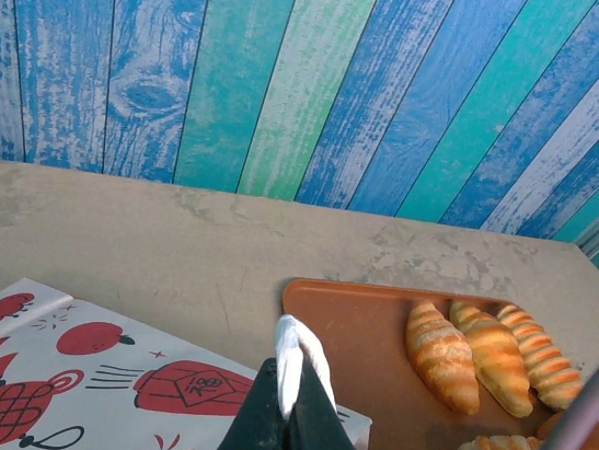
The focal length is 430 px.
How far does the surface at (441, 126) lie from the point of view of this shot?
approximately 65.0 cm
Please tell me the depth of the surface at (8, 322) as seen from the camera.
approximately 27.8 cm
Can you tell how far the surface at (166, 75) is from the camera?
approximately 51.3 cm
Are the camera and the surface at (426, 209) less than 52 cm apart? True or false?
false
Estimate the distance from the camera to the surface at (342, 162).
approximately 65.5 cm
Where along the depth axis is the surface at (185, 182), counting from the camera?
approximately 61.8 cm
